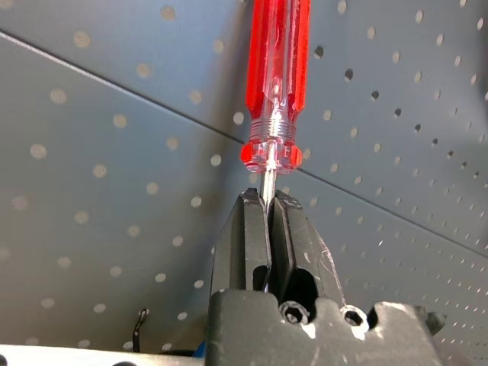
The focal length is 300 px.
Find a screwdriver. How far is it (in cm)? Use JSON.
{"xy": [278, 53], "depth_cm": 11.6}
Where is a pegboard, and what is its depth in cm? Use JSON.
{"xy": [124, 126], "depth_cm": 13.7}
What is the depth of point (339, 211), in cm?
20.4
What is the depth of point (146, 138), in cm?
14.2
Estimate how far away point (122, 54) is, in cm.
12.8
